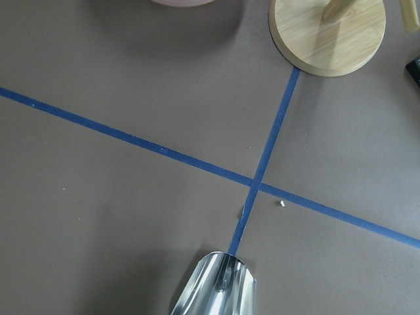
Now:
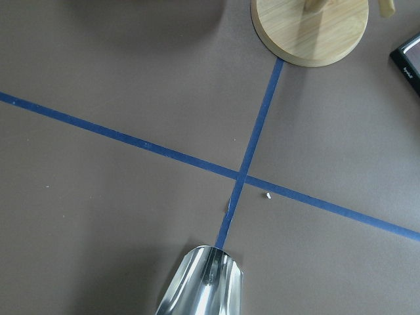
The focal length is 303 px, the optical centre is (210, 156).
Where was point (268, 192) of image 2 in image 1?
[282, 200]
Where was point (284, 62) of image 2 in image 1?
[301, 71]
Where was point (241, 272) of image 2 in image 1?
[254, 279]
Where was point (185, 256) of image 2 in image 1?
[199, 261]
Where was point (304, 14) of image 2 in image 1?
[321, 24]
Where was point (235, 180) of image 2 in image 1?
[249, 187]
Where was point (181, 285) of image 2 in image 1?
[194, 290]
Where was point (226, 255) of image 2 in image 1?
[239, 262]
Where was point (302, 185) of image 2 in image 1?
[316, 194]
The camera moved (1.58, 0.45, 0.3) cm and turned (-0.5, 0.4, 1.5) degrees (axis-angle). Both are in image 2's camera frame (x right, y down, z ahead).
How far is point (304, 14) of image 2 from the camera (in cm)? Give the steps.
Match in image 1: (321, 24)
Lens distortion: small
Corrected for the turn = (321, 24) rotated by (0.5, -0.4, -1.5) degrees = (316, 18)
Disparity in x = 316 − 304 = 12 px
Pixels from centre = 316 − 210 = 106 px
Depth = (focal length × move right − pixels from centre × move ahead) ÷ disparity = (303 × 1.58 − 106 × 0.3) ÷ 12 = (478.74 − 31.8) ÷ 12 = 446.94 ÷ 12 = 37.2 cm
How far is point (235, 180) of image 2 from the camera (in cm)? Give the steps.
Match in image 1: (249, 187)
Lens distortion: small
Corrected for the turn = (249, 187) rotated by (0.5, -0.4, -1.5) degrees = (248, 183)
Disparity in x = 248 − 235 = 13 px
Pixels from centre = 248 − 210 = 38 px
Depth = (focal length × move right − pixels from centre × move ahead) ÷ disparity = (303 × 1.58 − 38 × 0.3) ÷ 13 = (478.74 − 11.4) ÷ 13 = 467.34 ÷ 13 = 35.9 cm
